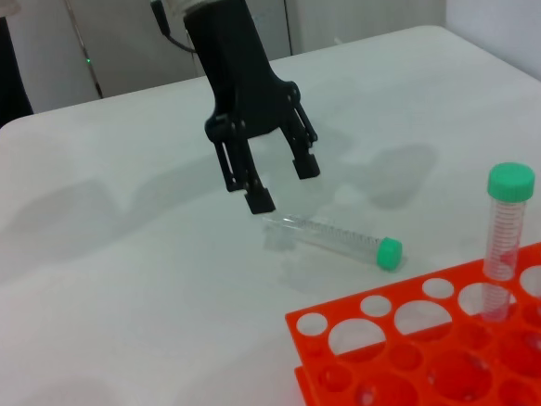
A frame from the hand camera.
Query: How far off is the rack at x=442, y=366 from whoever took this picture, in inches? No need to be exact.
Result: 11 in
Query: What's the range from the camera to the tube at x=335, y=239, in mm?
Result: 456 mm
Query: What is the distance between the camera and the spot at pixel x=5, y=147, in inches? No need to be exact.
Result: 26 in
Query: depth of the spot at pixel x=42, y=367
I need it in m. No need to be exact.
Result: 0.39 m
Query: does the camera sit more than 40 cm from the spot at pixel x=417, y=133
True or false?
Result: True
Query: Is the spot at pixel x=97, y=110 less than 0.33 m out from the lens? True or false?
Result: False
